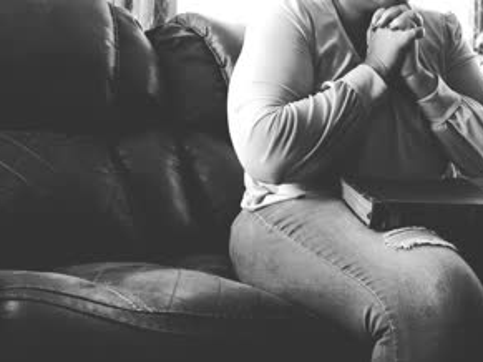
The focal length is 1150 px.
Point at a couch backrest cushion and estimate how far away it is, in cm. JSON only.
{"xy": [198, 68], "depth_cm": 247.7}
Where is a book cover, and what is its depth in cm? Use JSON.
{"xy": [429, 206], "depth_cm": 197.5}
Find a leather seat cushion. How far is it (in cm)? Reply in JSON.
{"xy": [141, 308], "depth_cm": 174.0}
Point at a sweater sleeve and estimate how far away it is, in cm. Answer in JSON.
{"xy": [468, 113], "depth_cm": 218.4}
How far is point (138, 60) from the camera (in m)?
2.371
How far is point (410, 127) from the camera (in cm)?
217.3
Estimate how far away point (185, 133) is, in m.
2.466
